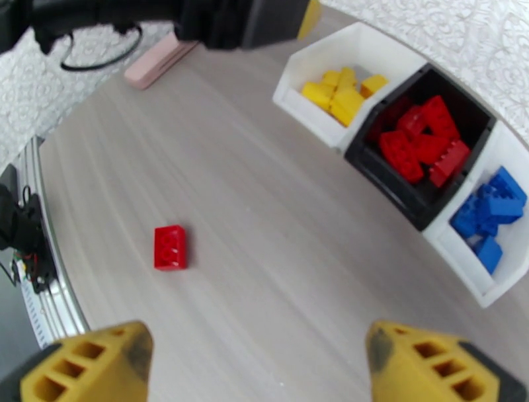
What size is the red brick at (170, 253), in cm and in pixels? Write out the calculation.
Real size ≈ 5.0 cm
Opposite edges: (170, 225), (170, 270)
Size in pixels = 270 - 225 = 45 px
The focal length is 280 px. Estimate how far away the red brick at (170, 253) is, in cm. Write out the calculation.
Distance = focal length × real size / size in pixels = 280 × 5.0 / 45 = 31.1 cm
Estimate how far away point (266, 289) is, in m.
0.28
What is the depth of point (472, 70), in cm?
33.2
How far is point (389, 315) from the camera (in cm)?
24.5
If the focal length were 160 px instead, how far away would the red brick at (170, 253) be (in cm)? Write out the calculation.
Distance = focal length × real size / size in pixels = 160 × 5.0 / 45 = 17.8 cm
